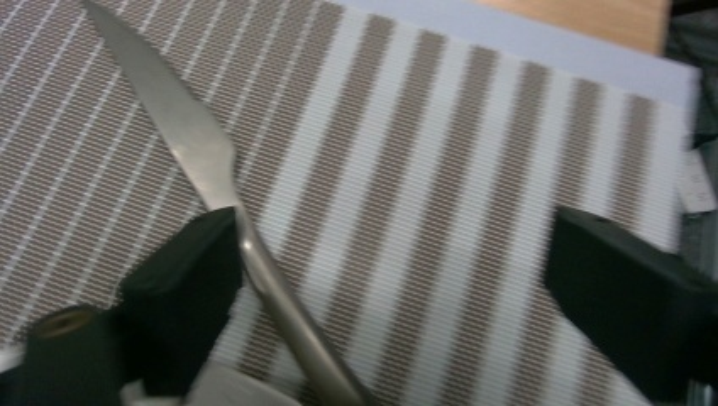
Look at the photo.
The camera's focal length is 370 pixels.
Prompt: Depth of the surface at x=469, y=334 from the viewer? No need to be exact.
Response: 5in

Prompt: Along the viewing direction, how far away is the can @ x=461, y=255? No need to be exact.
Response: I can't see the can here.

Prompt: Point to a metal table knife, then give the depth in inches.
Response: x=210, y=178, 5in

